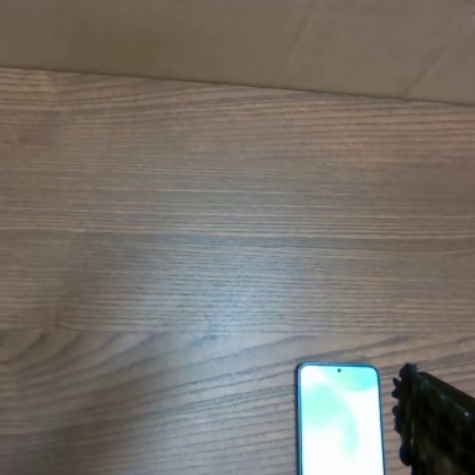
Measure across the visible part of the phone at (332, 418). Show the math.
True span ~ 7.7 cm
Edge pixels: (297, 418), (381, 418)
Span in the image = 381 - 297 = 84 px
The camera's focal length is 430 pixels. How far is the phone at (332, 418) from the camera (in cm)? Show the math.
Distance from the camera = focal length * true span / span in the image = 430 * 7.7 / 84 = 39.4 cm
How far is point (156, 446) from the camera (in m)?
0.35
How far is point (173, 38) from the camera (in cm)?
39.0
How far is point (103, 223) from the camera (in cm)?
39.7
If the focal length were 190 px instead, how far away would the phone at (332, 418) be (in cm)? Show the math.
Distance from the camera = focal length * true span / span in the image = 190 * 7.7 / 84 = 17.4 cm
